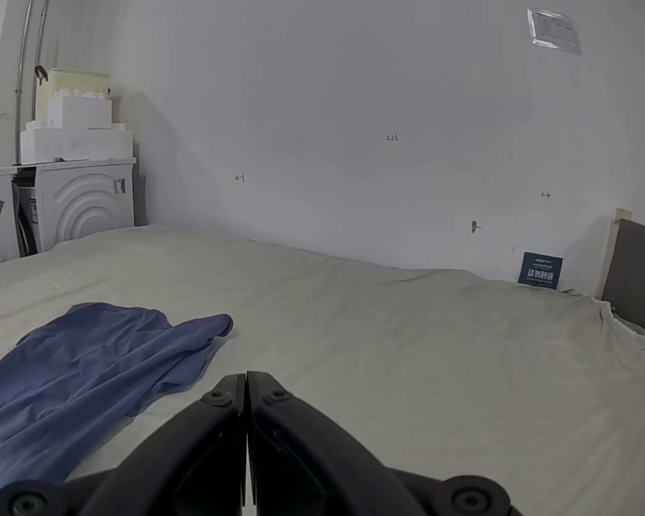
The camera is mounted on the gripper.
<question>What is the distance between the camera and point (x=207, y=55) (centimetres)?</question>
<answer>119.1 centimetres.</answer>
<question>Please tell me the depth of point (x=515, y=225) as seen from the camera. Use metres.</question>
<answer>It's roughly 1.037 metres from the lens.</answer>
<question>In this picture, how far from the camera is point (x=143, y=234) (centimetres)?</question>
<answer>Looks like 116.4 centimetres.</answer>
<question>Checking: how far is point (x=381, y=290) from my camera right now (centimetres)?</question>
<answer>Estimated at 87.6 centimetres.</answer>
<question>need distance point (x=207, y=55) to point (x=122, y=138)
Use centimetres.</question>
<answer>Roughly 60.5 centimetres.</answer>
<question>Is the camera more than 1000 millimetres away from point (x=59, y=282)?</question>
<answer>No.</answer>
